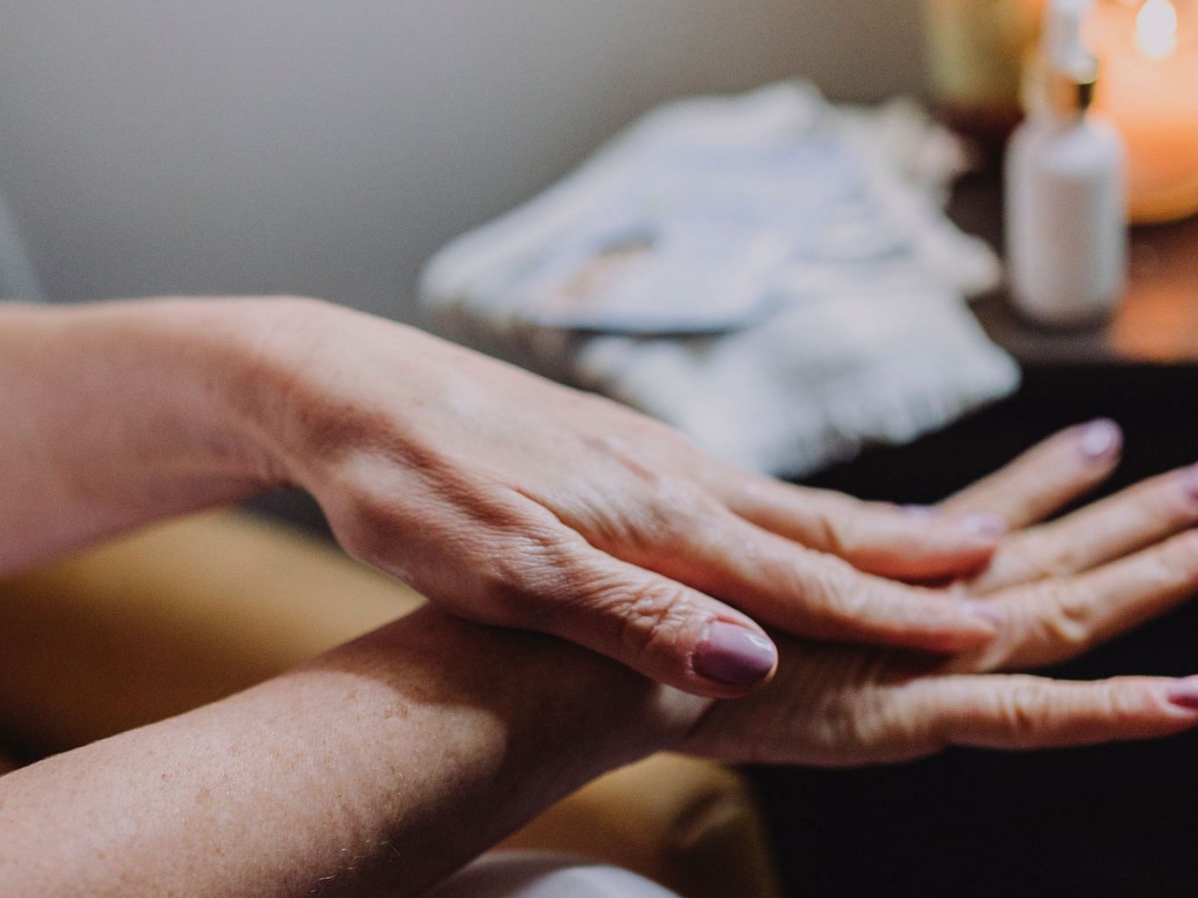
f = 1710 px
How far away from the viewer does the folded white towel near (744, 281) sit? 48.5 centimeters.
